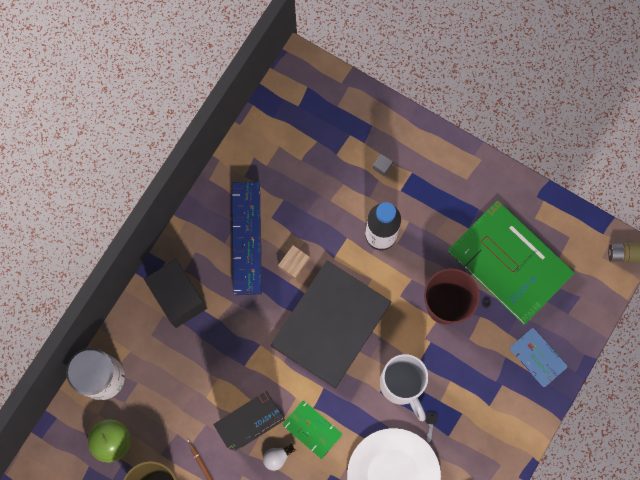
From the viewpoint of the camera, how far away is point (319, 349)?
74.09 inches

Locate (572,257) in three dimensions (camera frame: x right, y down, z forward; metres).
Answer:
(0.426, 0.030, 1.933)

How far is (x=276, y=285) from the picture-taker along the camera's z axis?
1926 mm

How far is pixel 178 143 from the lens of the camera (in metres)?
1.810

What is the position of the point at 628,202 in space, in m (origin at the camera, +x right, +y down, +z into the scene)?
(0.735, -0.089, 2.733)

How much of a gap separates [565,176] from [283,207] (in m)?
1.030

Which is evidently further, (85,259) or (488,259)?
(85,259)

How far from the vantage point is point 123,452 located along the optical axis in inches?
71.94

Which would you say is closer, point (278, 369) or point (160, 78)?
point (278, 369)

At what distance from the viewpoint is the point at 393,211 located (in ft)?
5.829

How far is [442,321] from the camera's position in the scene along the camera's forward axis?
1803 mm

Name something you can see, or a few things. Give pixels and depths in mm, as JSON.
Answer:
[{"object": "bottle", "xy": [383, 226], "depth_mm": 1801}, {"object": "cube", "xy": [382, 165], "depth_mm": 1943}]

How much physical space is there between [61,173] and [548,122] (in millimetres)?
1181

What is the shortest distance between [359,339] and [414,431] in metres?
0.175

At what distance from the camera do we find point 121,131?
2.777 meters

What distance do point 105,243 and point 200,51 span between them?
0.528 meters

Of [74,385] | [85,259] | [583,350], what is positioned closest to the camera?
[74,385]

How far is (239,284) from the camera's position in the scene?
1894 mm
